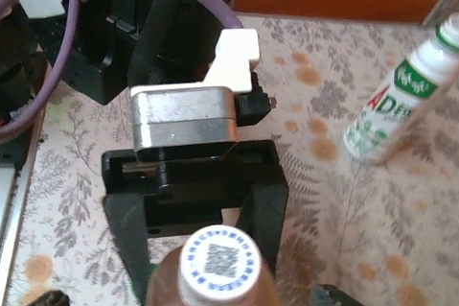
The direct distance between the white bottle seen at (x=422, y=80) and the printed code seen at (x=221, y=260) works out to 38.0 centimetres.
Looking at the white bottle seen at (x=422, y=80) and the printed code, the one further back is the white bottle.
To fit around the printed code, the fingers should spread 1.0 centimetres.
